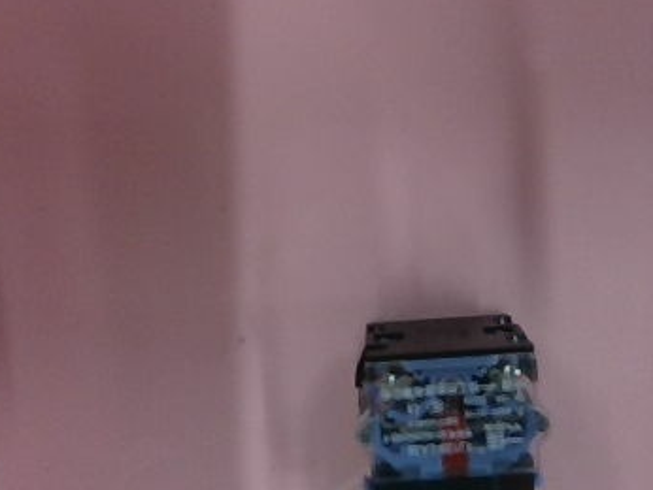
what is distance between the point at x=191, y=328 and the point at x=559, y=430
(1) 832 millimetres
(2) 86 millimetres
(3) 390 millimetres
(4) 183 millimetres
Answer:
2
How far are the point at x=127, y=176 and the point at x=333, y=228 from each other?
(1) 13 millimetres
(2) 7 millimetres
(3) 24 millimetres
(4) 45 millimetres
Answer:
4
Compute the depth of the point at x=333, y=228 in camera coordinates.
(1) 108 millimetres
(2) 190 millimetres
(3) 334 millimetres
Answer:
2
depth from camera for the point at x=310, y=85
(1) 56 millimetres
(2) 83 millimetres
(3) 124 millimetres
(4) 184 millimetres
Answer:
4
